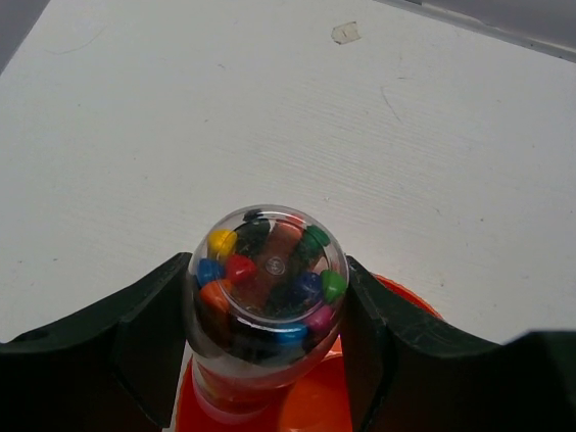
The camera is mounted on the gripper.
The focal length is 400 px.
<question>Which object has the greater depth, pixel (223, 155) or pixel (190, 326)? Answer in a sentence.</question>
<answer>Of pixel (223, 155) and pixel (190, 326), the one sitting further away is pixel (223, 155).</answer>
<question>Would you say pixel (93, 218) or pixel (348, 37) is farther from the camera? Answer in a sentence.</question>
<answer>Of pixel (93, 218) and pixel (348, 37), the one sitting further away is pixel (348, 37).</answer>
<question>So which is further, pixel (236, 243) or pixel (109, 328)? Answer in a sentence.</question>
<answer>Checking pixel (236, 243) against pixel (109, 328), the farther from the camera turns out to be pixel (236, 243).</answer>
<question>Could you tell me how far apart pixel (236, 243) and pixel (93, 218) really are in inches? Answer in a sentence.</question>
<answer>Measured point to point, pixel (236, 243) and pixel (93, 218) are 8.7 inches apart.</answer>
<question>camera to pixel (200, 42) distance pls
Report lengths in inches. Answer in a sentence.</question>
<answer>In this image, the depth of pixel (200, 42) is roughly 14.3 inches.</answer>
